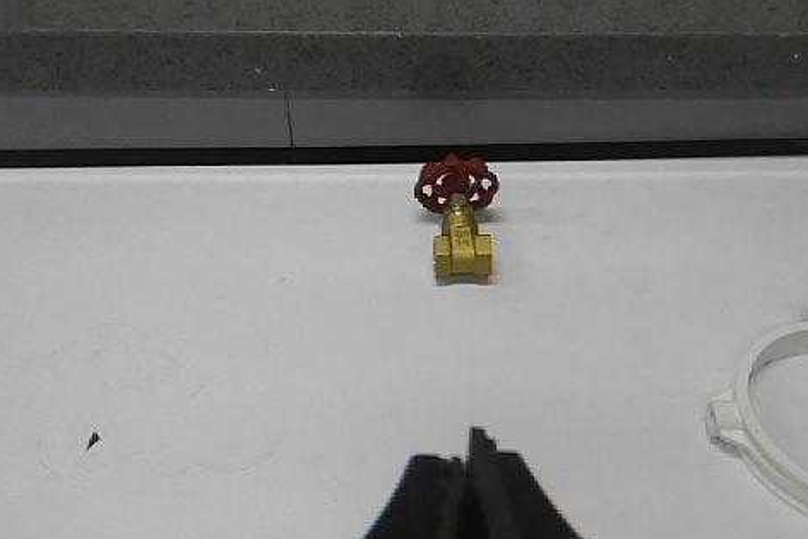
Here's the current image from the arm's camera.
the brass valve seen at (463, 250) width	2.8 cm
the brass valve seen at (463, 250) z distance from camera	48.3 cm
